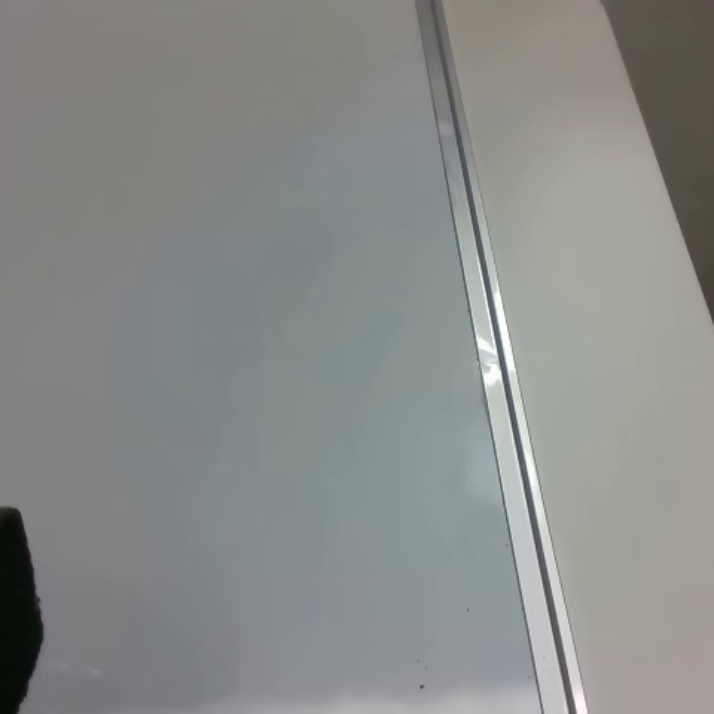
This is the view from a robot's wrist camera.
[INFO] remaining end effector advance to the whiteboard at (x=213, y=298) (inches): 13
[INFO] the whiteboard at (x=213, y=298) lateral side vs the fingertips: left
